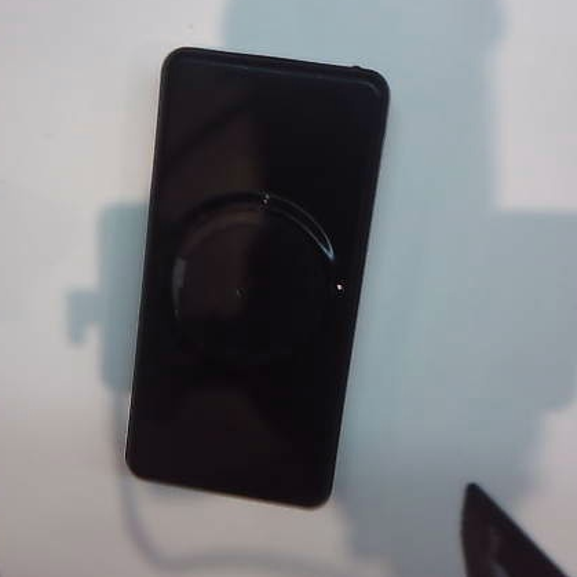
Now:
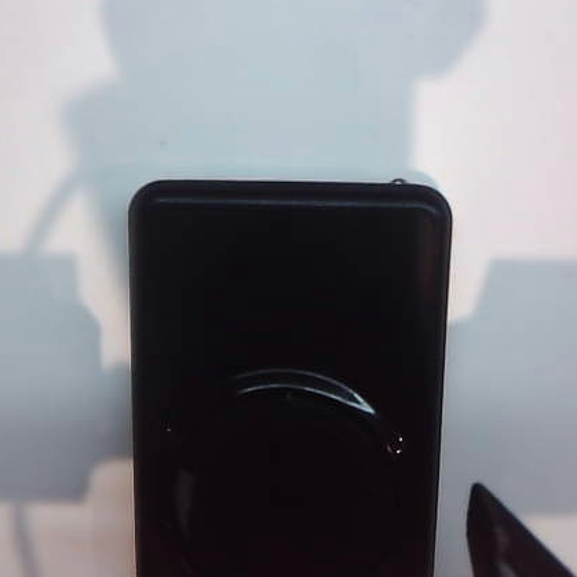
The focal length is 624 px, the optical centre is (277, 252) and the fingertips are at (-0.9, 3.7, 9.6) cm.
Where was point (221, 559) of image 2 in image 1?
[199, 329]
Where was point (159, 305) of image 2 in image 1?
[175, 138]
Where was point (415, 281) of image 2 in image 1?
[357, 140]
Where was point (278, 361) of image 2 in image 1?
[257, 186]
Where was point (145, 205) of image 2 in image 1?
[173, 63]
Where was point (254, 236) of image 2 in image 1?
[245, 93]
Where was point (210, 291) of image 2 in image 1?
[212, 131]
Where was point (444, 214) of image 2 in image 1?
[383, 93]
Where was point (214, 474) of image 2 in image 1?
[201, 265]
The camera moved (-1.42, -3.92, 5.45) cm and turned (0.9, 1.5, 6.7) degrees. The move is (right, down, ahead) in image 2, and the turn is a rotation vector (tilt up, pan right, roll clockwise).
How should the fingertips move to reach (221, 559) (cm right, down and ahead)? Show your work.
In image 1: (199, 329)
Lens distortion: small
Corrected for the turn = (199, 329) rotated by (-0.9, -1.5, -6.7) degrees = (192, 349)
Parallax in y = 349 - 559 = -210 px
Pixels from centre = 349 - 252 = 97 px
Depth = (focal length * move down - pixels from centre * move ahead) / parallax = (624 * (-3.92) - 97 * 5.45) / (-210) = (-2446.08 - 528.65) / (-210) = -2974.73 / (-210) = 14.2 cm
Right of the camera = (x - centre x) * depth / focal length = (221 - 277) * 14.2 / 624 = -1.3 cm
Down from the camera = (y - centre y) * depth / focal length = (559 - 252) * 14.2 / 624 = 7.0 cm
Offset = (right, down, depth) - fingertips = (-1.3, 7.0, 14.2) - (-0.9, 3.7, 9.6) = (-0.4, 3.3, 4.6) cm
Between the fingers? no
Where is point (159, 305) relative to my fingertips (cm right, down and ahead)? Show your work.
In image 1: (175, 138)
Lens distortion: small
Corrected for the turn = (175, 138) rotated by (-0.9, -1.5, -6.7) degrees = (146, 161)
Parallax in y = 161 - 305 = -144 px
Pixels from centre = 161 - 252 = -91 px
Depth = (focal length * move down - pixels from centre * move ahead) / parallax = (624 * (-3.92) - (-91) * 5.45) / (-144) = (-2446.08 - (-495.95)) / (-144) = -1950.13 / (-144) = 13.5 cm
Right of the camera = (x - centre x) * depth / focal length = (159 - 277) * 13.5 / 624 = -2.6 cm
Down from the camera = (y - centre y) * depth / focal length = (305 - 252) * 13.5 / 624 = 1.1 cm
Offset = (right, down, depth) - fingertips = (-2.6, 1.1, 13.5) - (-0.9, 3.7, 9.6) = (-1.7, -2.6, 3.9) cm
Between the fingers? no
